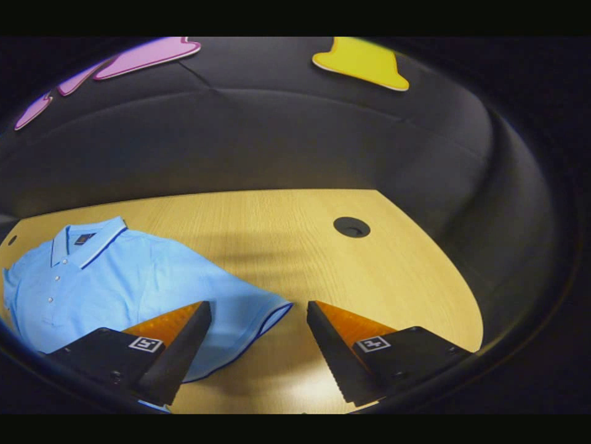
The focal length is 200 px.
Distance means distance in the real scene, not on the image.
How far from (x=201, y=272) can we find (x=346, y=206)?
291 millimetres

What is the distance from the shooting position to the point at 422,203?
0.45 metres

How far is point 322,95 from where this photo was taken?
247mm

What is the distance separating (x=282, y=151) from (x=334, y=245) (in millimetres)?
195

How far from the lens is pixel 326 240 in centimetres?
28.1

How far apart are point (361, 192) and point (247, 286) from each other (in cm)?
35.6

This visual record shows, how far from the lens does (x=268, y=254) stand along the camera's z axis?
242 mm

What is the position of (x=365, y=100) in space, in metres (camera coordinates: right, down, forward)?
(0.135, -0.237, 0.268)

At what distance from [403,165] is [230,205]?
417mm

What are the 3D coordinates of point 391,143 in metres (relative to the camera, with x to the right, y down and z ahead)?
(0.216, -0.190, 0.361)

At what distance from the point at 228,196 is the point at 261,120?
0.17 metres

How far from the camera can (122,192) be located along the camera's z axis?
10.64 inches

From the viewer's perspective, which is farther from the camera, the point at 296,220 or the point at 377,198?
the point at 377,198

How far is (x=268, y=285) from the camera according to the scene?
20.2cm

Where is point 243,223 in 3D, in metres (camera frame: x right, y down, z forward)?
(-0.077, 0.003, 0.286)

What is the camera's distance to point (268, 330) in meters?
0.15

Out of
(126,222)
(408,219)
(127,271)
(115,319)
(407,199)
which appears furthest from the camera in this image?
(407,199)

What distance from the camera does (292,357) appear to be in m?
0.14

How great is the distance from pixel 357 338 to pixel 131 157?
38.8 centimetres

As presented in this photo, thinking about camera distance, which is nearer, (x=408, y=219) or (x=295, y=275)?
(x=295, y=275)

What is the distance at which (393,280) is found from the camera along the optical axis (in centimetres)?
23.1

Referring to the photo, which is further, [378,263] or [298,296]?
[378,263]

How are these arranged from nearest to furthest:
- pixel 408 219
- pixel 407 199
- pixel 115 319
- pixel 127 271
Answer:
1. pixel 115 319
2. pixel 127 271
3. pixel 408 219
4. pixel 407 199
